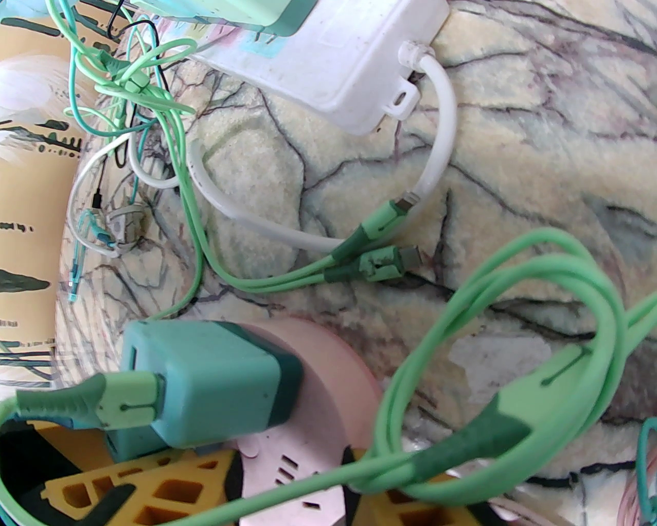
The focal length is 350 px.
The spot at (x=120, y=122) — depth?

10.2 inches

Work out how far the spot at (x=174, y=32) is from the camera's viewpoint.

7.6 inches

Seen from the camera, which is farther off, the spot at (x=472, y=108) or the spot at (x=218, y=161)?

The spot at (x=218, y=161)

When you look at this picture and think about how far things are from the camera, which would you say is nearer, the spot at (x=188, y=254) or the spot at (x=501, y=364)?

The spot at (x=501, y=364)

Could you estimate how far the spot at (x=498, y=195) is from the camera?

4.0 inches

